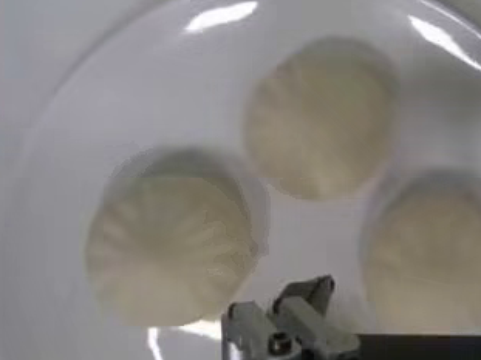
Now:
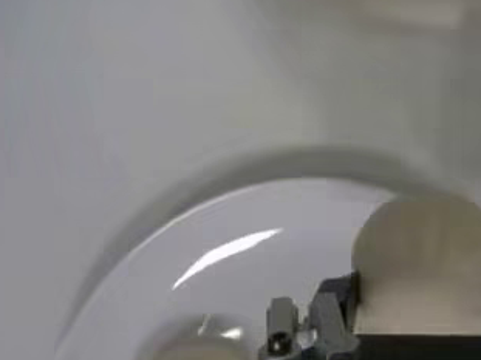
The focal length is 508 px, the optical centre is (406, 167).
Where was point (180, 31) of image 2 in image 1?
out of view
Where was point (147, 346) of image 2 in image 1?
[128, 179]
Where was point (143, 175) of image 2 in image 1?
out of view
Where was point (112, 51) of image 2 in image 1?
out of view
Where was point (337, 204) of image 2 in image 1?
out of view
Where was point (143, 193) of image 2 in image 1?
out of view
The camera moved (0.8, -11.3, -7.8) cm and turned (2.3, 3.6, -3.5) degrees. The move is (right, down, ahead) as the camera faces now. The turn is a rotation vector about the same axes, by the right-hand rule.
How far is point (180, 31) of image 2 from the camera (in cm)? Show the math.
Match in image 1: out of view, so can't triangulate
Depth by eye ≈ 36.8 cm
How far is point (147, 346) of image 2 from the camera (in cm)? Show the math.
Match in image 1: (128, 179)
Lens distortion: small
Without the rotation = (128, 179) rotated by (-2.3, -3.6, 3.5) degrees = (84, 182)
Parallax in y = 182 − 346 = -164 px
Pixels from centre = 182 − 167 = 15 px
Depth = (focal length × move down − pixels from centre × move ahead) ÷ parallax = (508 × (-11.3) − 15 × (-7.8)) ÷ (-164) = (-5740.4 − (-117)) ÷ (-164) = -5623.4 ÷ (-164) = 34.3 cm
